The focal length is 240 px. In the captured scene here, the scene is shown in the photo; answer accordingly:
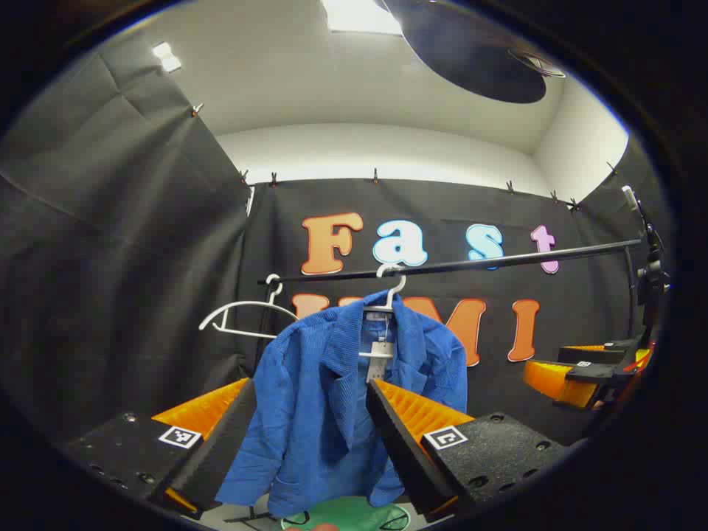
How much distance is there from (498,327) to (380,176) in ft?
3.115

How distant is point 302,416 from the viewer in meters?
0.281

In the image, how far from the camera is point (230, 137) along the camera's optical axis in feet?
5.858

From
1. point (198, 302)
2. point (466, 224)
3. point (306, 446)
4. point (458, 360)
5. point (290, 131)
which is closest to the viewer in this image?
point (306, 446)

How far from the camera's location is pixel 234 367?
0.810m

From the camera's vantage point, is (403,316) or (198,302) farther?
(198,302)

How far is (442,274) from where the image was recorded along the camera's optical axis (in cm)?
86.6

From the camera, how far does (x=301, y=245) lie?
99.3cm

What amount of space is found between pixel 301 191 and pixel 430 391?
1102 mm

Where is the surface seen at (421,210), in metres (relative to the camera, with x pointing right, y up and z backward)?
(0.310, 0.277, -1.009)

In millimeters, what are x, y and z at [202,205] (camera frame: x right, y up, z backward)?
(-578, 274, -752)

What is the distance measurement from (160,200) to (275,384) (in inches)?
27.31

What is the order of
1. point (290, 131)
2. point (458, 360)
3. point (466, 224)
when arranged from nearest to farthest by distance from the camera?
point (458, 360)
point (466, 224)
point (290, 131)

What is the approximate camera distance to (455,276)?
2.807ft

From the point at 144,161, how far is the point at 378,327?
812mm

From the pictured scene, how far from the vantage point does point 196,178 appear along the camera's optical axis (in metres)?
0.696

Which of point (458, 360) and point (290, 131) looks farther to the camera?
point (290, 131)

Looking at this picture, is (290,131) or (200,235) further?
(290,131)

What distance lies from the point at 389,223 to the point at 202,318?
2.870 feet

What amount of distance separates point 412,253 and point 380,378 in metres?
0.647

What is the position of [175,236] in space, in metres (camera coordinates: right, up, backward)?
(-0.584, 0.116, -0.615)

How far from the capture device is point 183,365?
1.894 ft

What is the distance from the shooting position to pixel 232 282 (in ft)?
3.014
